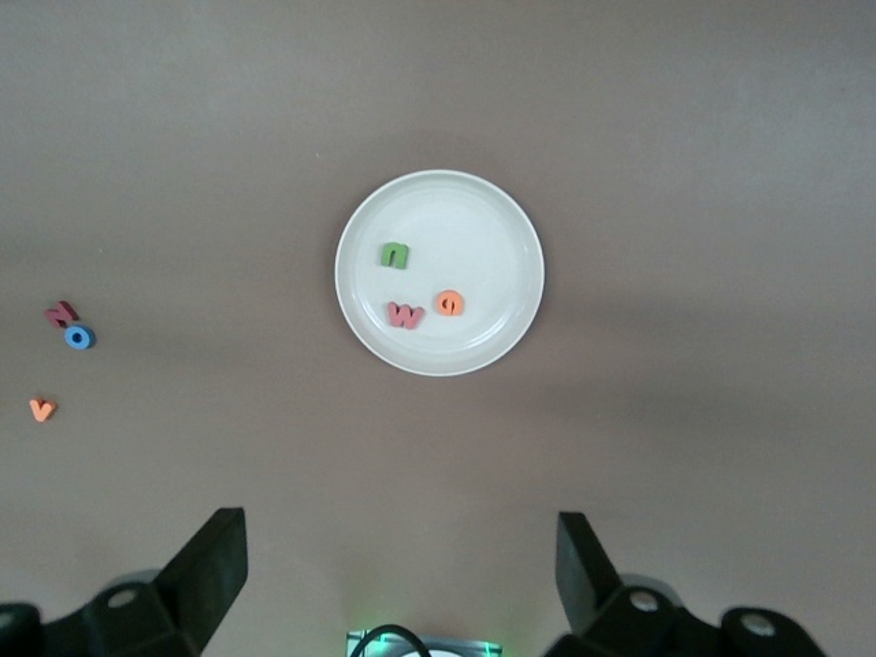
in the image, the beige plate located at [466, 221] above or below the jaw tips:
above
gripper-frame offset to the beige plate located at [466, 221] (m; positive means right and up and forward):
(0.04, 0.12, 0.36)
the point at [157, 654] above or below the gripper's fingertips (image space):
below
